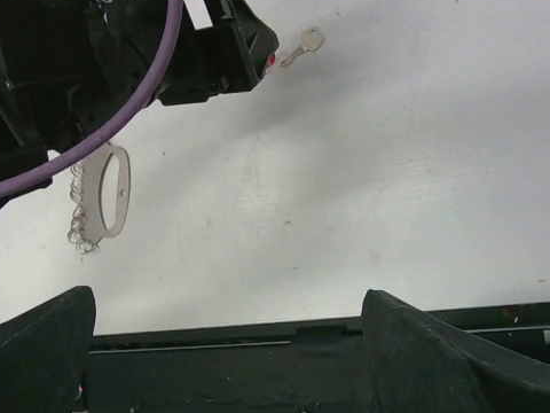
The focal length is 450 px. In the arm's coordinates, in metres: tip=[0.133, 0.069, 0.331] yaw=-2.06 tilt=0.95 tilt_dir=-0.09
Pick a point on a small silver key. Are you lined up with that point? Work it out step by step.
Small silver key: at (311, 39)
Going straight down, the gripper lands at: (394, 252)
Error right in the image ~ -0.086 m
Error up in the image ~ 0.221 m
Image right, in the arm's axes = (cos(yaw), sin(yaw)) = (cos(-2.06), sin(-2.06)) = (-0.470, -0.883)
Image up, in the arm's axes = (-sin(yaw), cos(yaw)) = (0.883, -0.470)
Move = error right * image right + error up * image up = -0.086 * (-0.470, -0.883) + 0.221 * (0.883, -0.470) = (0.236, -0.028) m
Target = tip + move = (0.133, 0.069) + (0.236, -0.028) = (0.369, 0.041) m
Distance to move = sqrt(0.236**2 + (-0.028)**2) = 0.238 m
Lined up (within 0.02 m)? 0.238 >= 0.02, so no
